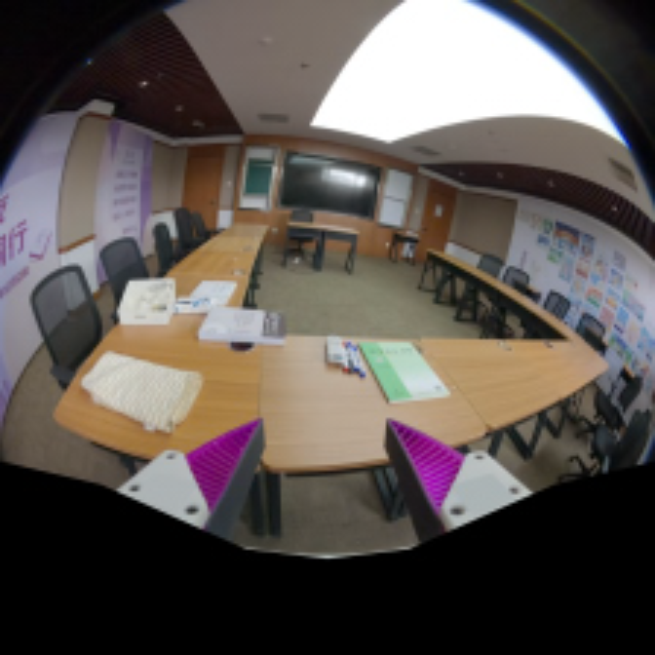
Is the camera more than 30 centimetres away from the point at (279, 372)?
yes
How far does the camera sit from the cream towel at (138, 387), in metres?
0.473
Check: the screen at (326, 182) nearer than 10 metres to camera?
yes
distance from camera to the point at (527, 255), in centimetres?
383.7
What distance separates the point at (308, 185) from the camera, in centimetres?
510.7
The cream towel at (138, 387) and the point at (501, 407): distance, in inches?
40.8
